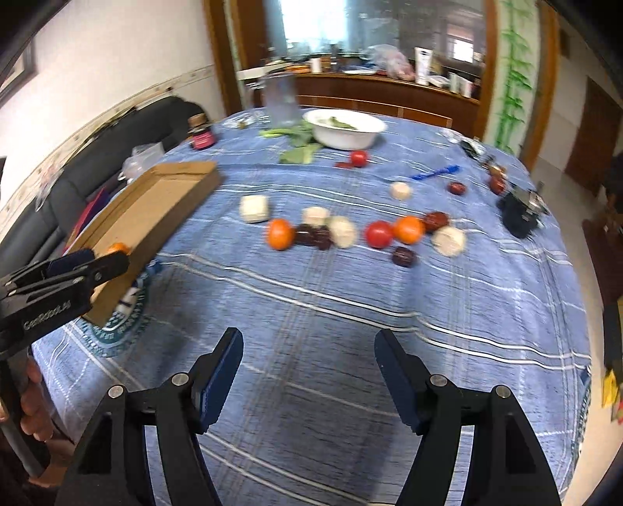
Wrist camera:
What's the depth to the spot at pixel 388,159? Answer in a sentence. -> The distance from the camera to the spot at pixel 388,159 is 0.37 meters.
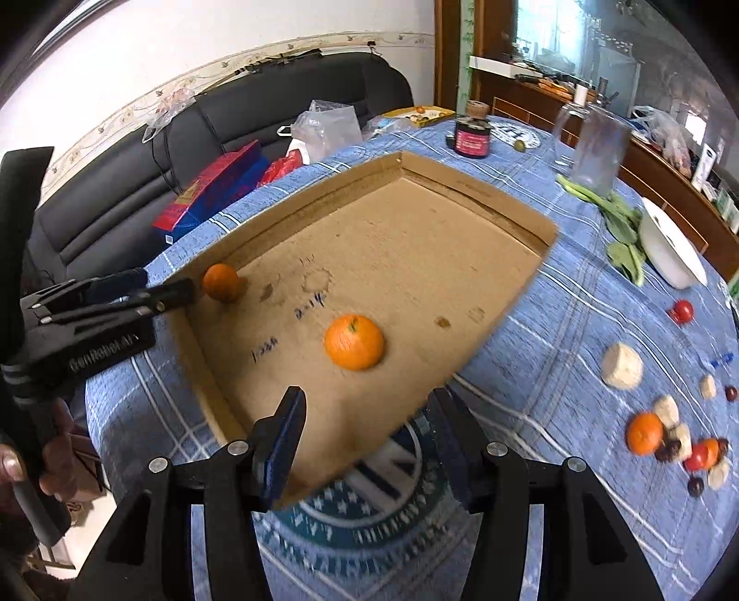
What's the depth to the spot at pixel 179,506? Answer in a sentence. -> The distance from the camera to the spot at pixel 179,506 is 0.05 meters.
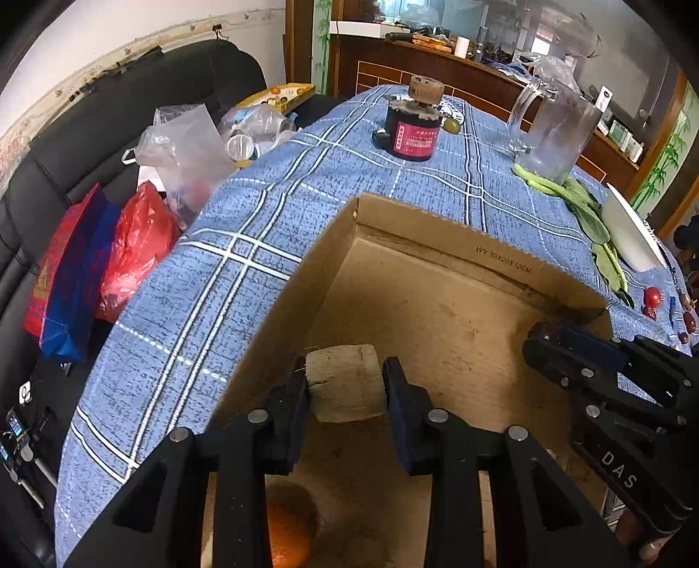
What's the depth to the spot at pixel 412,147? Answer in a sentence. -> The distance from the camera to the spot at pixel 412,147 is 0.24 meters.
